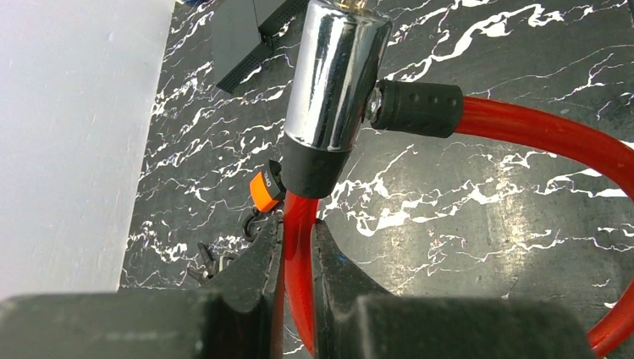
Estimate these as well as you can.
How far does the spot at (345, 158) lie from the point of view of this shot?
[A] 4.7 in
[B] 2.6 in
[A] 4.7 in
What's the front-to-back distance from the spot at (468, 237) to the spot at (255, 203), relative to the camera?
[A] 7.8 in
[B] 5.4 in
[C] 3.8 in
[B] 5.4 in
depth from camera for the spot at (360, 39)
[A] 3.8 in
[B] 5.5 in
[A] 3.8 in
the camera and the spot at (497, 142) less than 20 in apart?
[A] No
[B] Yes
[B] Yes
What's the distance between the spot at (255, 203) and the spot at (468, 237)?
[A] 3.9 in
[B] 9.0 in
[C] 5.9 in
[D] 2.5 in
[B] 9.0 in
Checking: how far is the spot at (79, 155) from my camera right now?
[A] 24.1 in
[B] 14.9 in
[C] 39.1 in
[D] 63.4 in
[A] 24.1 in
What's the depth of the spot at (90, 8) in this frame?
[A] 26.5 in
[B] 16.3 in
[A] 26.5 in
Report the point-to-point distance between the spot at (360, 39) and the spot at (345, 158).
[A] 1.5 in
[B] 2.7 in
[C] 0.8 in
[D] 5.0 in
[A] 1.5 in
